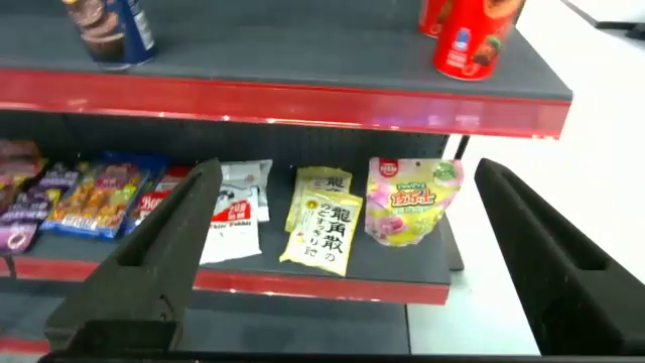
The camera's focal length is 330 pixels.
Estimate the distance from the camera to the spot at column 410, row 68. Use a full sentence.
Answer: The depth at the spot at column 410, row 68 is 14.1 in.
depth of the spot at column 16, row 157
Use a full sentence.
Answer: The z-distance from the camera to the spot at column 16, row 157 is 33.2 in.
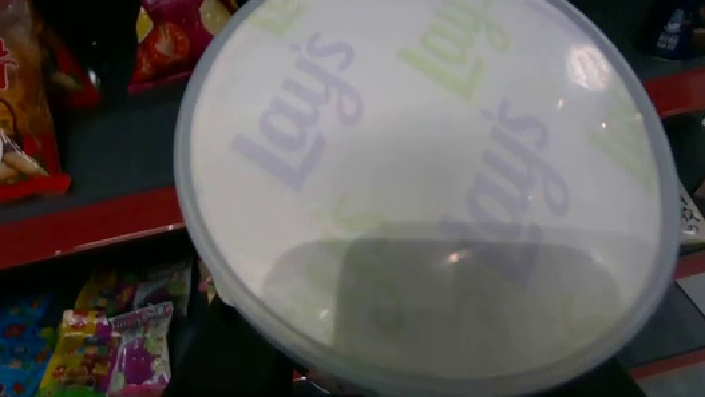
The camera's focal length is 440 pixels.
Estimate the distance from the camera to the spot at column 19, row 202. Use a full sentence.
Answer: The depth at the spot at column 19, row 202 is 15.3 in.
depth of the spot at column 12, row 199
Use a full sentence.
Answer: The z-distance from the camera to the spot at column 12, row 199 is 15.4 in.
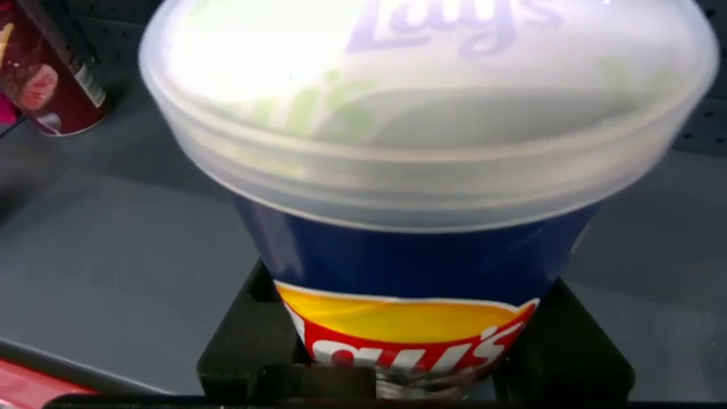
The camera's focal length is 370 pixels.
Estimate the distance from the camera to the spot at column 131, row 305. Use a full sentence.
Answer: The depth at the spot at column 131, row 305 is 9.5 in.
depth of the spot at column 708, row 181
Use a full sentence.
Answer: The z-distance from the camera to the spot at column 708, row 181 is 12.4 in.
